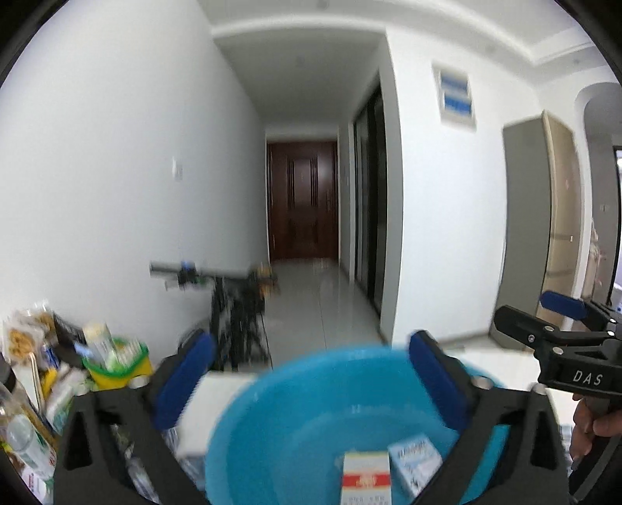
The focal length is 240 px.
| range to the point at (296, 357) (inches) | 64.2 |
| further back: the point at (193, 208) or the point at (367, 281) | point at (367, 281) |
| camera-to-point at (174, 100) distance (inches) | 34.4 |
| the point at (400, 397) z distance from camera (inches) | 11.9 |
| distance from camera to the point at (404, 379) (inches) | 12.0 |
